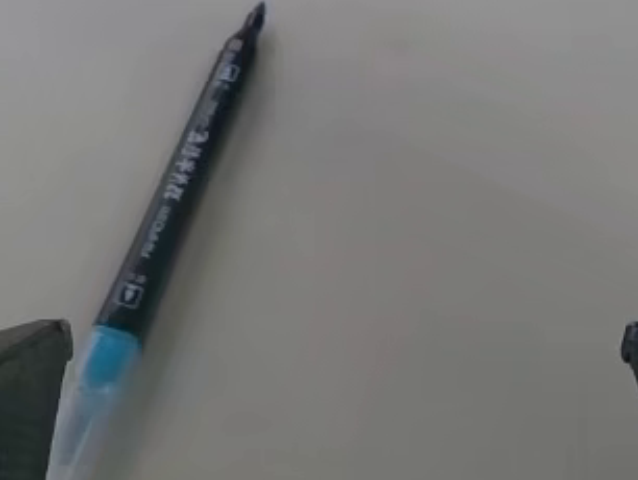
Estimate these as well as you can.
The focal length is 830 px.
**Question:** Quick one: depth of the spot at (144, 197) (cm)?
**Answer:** ~18.8 cm.

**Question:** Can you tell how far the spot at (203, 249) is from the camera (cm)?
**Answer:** ~18.2 cm.

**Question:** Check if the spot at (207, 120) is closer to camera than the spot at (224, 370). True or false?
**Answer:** False.

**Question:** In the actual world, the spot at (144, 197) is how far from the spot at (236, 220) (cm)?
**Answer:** ~2.2 cm.

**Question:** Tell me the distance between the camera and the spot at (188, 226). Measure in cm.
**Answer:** ~18.3 cm.

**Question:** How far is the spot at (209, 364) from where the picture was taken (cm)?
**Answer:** ~16.7 cm.

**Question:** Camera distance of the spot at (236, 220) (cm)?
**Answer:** ~18.7 cm.

